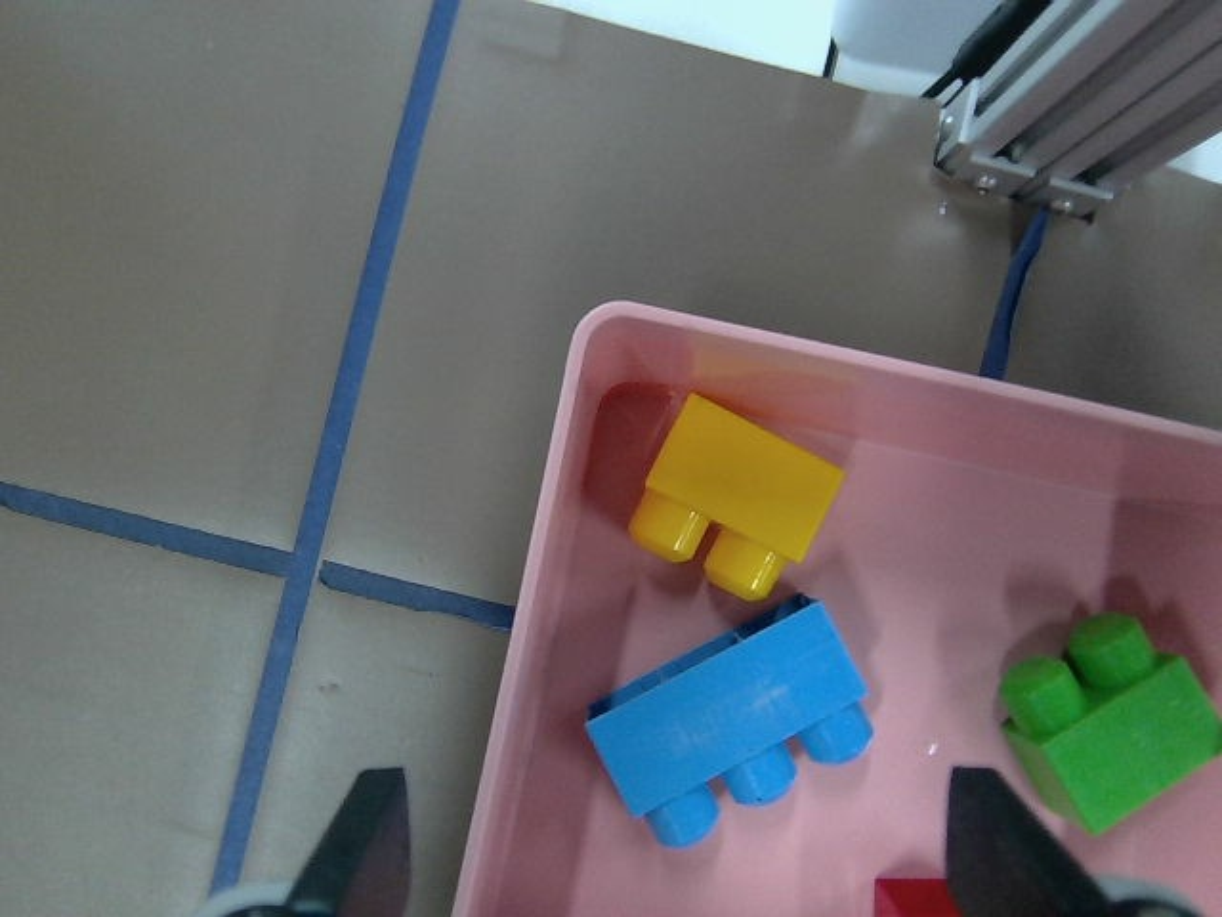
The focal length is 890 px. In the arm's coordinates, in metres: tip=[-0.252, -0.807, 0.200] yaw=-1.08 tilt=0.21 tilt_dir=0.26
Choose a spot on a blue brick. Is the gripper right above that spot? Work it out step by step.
Blue brick: pixel (718, 711)
Spot straight below the gripper: (631, 652)
Error right in the picture ≈ 0.029 m
Error up in the picture ≈ -0.018 m
Picture right, in the arm's axes = (cos(yaw), sin(yaw)) = (cos(-1.08), sin(-1.08)) = (0.471, -0.882)
Picture up, in the arm's axes = (-sin(yaw), cos(yaw)) = (0.882, 0.471)
Move = error right × picture right + error up × picture up = 0.029 × (0.471, -0.882) + (-0.018) × (0.882, 0.471) = (-0.002, -0.034) m
New position = tip + move = (-0.252, -0.807) + (-0.002, -0.034) = (-0.254, -0.841) m
Distance to move = √((-0.002)² + (-0.034)²) = 0.034 m
Lined up (within 0.02 m)? 0.034 ≥ 0.02, so no
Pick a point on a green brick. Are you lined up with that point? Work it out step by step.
Green brick: pixel (1110, 726)
Spot straight below the gripper: (631, 652)
Error right in the picture ≈ 0.171 m
Error up in the picture ≈ -0.027 m
Picture right, in the arm's axes = (cos(yaw), sin(yaw)) = (cos(-1.08), sin(-1.08)) = (0.471, -0.882)
Picture up, in the arm's axes = (-sin(yaw), cos(yaw)) = (0.882, 0.471)
Move = error right × picture right + error up × picture up = 0.171 × (0.471, -0.882) + (-0.027) × (0.882, 0.471) = (0.057, -0.164) m
New position = tip + move = (-0.252, -0.807) + (0.057, -0.164) = (-0.195, -0.971) m
Distance to move = √(0.057² + (-0.164)²) = 0.174 m
Lined up (within 0.02 m)? 0.174 ≥ 0.02, so no
